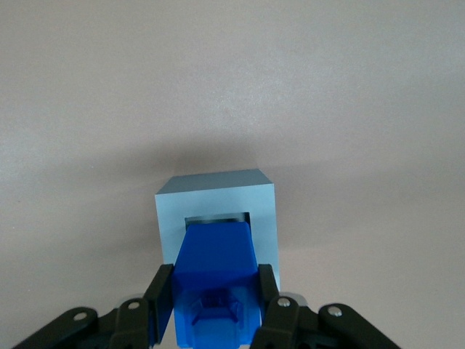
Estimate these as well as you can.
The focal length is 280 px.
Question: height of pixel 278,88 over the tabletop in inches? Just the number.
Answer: 0.0

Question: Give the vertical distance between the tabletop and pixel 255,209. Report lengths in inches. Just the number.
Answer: 3.3

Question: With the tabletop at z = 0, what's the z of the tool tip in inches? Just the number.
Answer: 5.4

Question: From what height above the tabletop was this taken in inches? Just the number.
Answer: 11.0

